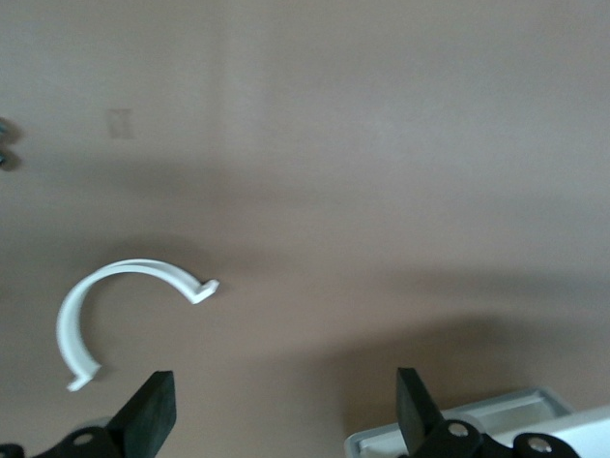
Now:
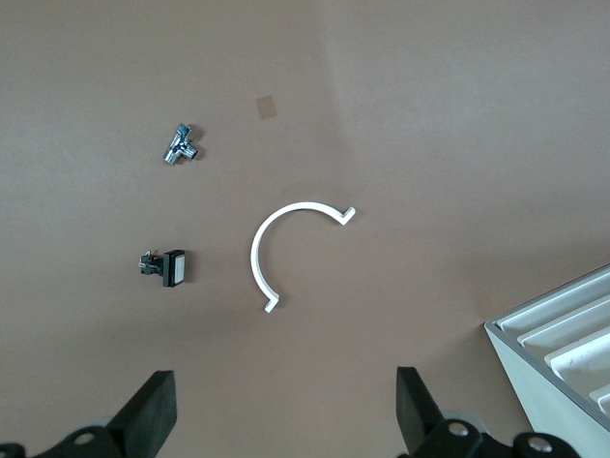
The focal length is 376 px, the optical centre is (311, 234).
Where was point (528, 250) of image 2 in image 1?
[415, 368]
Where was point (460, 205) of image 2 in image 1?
[350, 304]
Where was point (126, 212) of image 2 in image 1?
out of view
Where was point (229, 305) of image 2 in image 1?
[25, 368]
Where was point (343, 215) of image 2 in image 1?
[199, 290]
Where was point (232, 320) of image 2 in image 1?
[27, 386]
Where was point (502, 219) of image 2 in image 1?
[395, 329]
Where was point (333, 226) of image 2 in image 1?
[184, 299]
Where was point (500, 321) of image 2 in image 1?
[364, 442]
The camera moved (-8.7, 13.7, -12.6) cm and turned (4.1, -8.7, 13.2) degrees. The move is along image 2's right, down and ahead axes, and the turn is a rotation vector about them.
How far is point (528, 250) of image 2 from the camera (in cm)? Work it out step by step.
Match in image 1: (415, 368)
Lens distortion: small
Without the rotation = (415, 368) rotated by (-4.1, 8.7, -13.2) degrees = (518, 372)
Disparity in y = 372 - 250 = 122 px
Pixels from centre = 372 - 234 = 138 px
Depth = (focal length · move down - pixels from centre · move ahead) / disparity = (376 · 13.7 - 138 · (-12.6)) / 122 = (5151.2 - (-1738.8)) / 122 = 6890 / 122 = 56.5 cm
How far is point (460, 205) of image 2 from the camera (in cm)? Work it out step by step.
Match in image 1: (350, 304)
Lens distortion: small
Without the rotation = (350, 304) rotated by (-4.1, 8.7, -13.2) degrees = (429, 317)
Disparity in y = 317 - 205 = 112 px
Pixels from centre = 317 - 234 = 83 px
Depth = (focal length · move down - pixels from centre · move ahead) / disparity = (376 · 13.7 - 83 · (-12.6)) / 112 = (5151.2 - (-1045.8)) / 112 = 6197 / 112 = 55.3 cm
